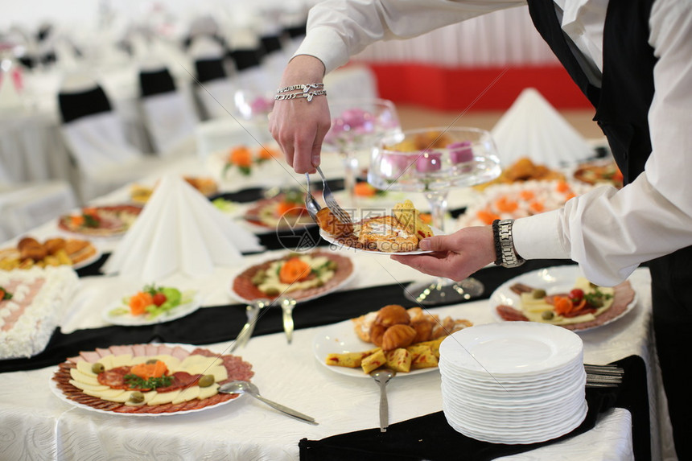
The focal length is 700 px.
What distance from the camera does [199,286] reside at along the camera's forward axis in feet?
6.91

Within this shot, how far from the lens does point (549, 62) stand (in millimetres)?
8094

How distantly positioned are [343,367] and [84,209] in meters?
1.76

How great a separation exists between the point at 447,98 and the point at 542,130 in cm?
605

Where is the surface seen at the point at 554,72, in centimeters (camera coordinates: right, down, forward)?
(239, -181, 809)

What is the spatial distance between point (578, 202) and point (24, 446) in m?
1.22

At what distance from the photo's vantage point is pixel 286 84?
150cm

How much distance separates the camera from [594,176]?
263 cm

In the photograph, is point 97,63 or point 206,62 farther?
point 97,63

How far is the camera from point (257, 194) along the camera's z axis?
10.0 feet

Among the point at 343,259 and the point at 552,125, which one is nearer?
the point at 343,259

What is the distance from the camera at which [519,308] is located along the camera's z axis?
5.57 feet

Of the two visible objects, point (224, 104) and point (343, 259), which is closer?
point (343, 259)

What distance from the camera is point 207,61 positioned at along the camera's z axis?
6.43 metres

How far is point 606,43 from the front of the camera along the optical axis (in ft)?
3.96

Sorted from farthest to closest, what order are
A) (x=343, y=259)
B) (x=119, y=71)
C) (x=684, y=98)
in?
(x=119, y=71) > (x=343, y=259) > (x=684, y=98)

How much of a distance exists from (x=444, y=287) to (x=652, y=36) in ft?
3.09

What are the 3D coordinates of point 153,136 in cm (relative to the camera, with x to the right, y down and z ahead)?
(-158, -77, 577)

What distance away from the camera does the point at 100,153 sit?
5121 millimetres

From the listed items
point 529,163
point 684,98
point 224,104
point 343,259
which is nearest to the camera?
point 684,98

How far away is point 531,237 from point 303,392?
570mm

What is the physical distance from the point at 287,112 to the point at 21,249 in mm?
1334

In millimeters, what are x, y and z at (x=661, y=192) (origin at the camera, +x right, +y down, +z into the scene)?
(497, -59, 1106)
